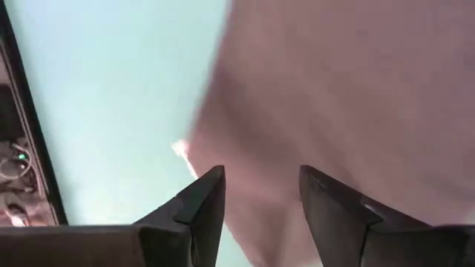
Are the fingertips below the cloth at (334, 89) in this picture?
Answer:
Yes.
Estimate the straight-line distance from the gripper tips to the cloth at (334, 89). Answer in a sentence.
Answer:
The cloth at (334, 89) sits 10.7 cm from the gripper's fingertips.
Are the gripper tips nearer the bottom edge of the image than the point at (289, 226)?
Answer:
No.
